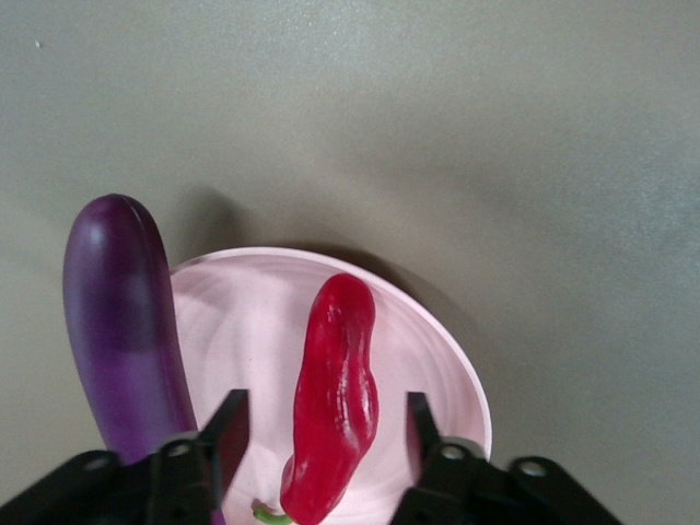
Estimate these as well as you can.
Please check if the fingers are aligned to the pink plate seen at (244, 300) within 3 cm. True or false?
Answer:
False.
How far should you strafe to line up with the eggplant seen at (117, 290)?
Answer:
I'd say 7.4 cm to the left.
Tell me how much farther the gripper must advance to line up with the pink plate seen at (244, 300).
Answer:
Roughly 5.3 cm ahead of the tips.
